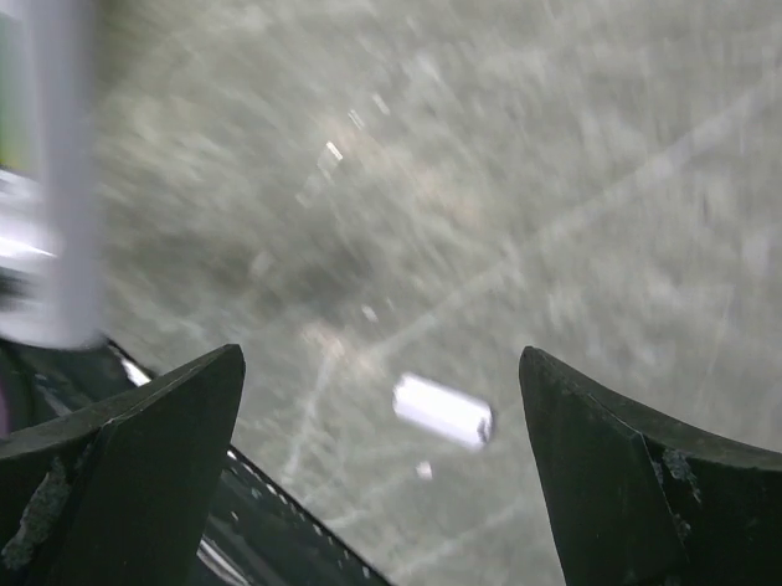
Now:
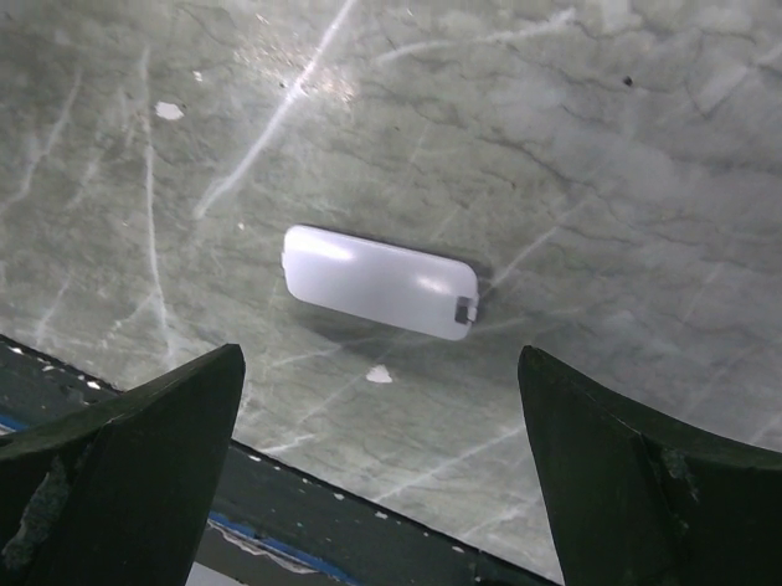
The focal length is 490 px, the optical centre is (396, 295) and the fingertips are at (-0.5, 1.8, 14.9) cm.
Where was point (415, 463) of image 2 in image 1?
[428, 542]
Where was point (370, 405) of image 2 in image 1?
[412, 490]
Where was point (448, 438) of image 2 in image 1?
[454, 522]
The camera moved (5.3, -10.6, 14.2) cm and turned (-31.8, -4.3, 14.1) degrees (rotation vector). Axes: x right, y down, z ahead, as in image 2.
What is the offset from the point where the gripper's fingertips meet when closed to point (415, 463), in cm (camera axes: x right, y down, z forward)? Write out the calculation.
Same point in image 1: (428, 542)
Lens distortion: small
Corrected for the turn = (428, 542) rotated by (31.8, 4.3, -14.1) degrees = (483, 237)
Disparity in y = 237 - 463 = -226 px
Pixels from centre = 237 - 295 = -58 px
Depth = (focal length * move down - pixels from centre * move ahead) / disparity = (490 * (-10.6) - (-58) * 14.2) / (-226) = (-5194 - (-823.6)) / (-226) = -4370.4 / (-226) = 19.3 cm
Right of the camera = (x - centre x) * depth / focal length = (415 - 396) * 19.3 / 490 = 0.7 cm
Down from the camera = (y - centre y) * depth / focal length = (463 - 295) * 19.3 / 490 = 6.6 cm
From the fingertips = (right, down, depth) - fingertips = (0.7, 6.6, 19.3) - (-0.5, 1.8, 14.9) = (1.2, 4.8, 4.4) cm
Between the fingers? no
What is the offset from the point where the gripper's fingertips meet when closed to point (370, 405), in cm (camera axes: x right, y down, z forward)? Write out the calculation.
Same point in image 1: (412, 490)
Lens distortion: small
Corrected for the turn = (412, 490) rotated by (31.8, 4.3, -14.1) degrees = (460, 197)
Disparity in y = 197 - 405 = -208 px
Pixels from centre = 197 - 295 = -98 px
Depth = (focal length * move down - pixels from centre * move ahead) / disparity = (490 * (-10.6) - (-98) * 14.2) / (-208) = (-5194 - (-1391.6)) / (-208) = -3802.4 / (-208) = 18.3 cm
Right of the camera = (x - centre x) * depth / focal length = (370 - 396) * 18.3 / 490 = -1.0 cm
Down from the camera = (y - centre y) * depth / focal length = (405 - 295) * 18.3 / 490 = 4.1 cm
From the fingertips = (right, down, depth) - fingertips = (-1.0, 4.1, 18.3) - (-0.5, 1.8, 14.9) = (-0.5, 2.3, 3.4) cm
Between the fingers? no
